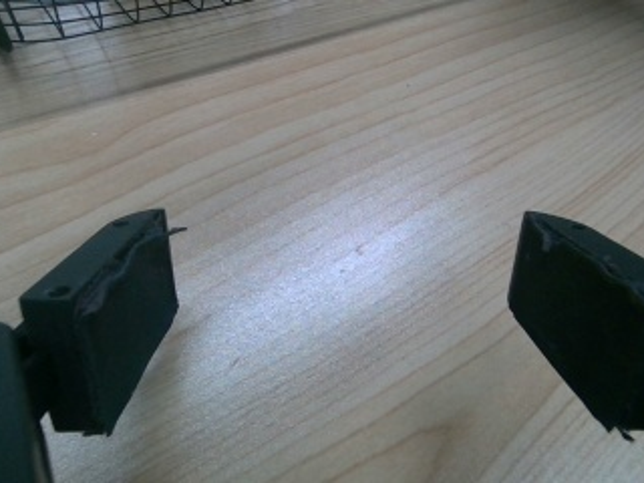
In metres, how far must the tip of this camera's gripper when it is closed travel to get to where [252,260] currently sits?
0.032

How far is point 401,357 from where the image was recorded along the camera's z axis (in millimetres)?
122

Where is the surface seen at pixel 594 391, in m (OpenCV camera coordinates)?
(0.049, 0.027, 0.078)

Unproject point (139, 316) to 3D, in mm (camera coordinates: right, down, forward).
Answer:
(-35, 15, 84)

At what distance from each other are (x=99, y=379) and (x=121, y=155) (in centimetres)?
9.0

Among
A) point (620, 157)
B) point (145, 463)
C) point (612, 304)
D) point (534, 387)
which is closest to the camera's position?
point (612, 304)

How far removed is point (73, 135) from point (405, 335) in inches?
4.80

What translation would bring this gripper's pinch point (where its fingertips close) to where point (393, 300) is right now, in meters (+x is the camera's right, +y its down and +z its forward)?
(0.013, 0.010, 0.017)

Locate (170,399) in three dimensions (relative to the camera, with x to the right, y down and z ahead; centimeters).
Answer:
(-3.7, 3.9, 10.6)

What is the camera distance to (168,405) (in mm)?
105

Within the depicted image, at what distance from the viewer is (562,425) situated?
0.395ft

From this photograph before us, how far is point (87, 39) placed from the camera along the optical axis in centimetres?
16.3

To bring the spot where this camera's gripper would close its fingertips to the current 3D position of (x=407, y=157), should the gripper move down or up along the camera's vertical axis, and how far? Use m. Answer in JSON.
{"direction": "up", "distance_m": 0.038}

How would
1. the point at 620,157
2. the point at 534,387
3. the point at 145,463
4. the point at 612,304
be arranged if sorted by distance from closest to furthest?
the point at 612,304 < the point at 145,463 < the point at 534,387 < the point at 620,157

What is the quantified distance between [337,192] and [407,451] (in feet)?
0.265

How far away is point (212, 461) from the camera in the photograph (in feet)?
0.330

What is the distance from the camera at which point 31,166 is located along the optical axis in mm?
131

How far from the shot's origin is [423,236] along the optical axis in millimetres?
145

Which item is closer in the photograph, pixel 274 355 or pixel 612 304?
pixel 612 304

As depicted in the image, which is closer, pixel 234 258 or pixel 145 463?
pixel 145 463

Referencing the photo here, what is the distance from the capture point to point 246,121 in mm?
156

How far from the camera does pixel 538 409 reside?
0.399ft

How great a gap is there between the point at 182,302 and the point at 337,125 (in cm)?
8.7

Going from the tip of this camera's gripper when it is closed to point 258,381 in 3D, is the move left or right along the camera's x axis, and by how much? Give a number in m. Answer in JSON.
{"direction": "left", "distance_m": 0.024}

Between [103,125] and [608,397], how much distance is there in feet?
0.508

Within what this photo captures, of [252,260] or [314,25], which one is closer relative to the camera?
[252,260]

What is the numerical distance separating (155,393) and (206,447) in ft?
0.059
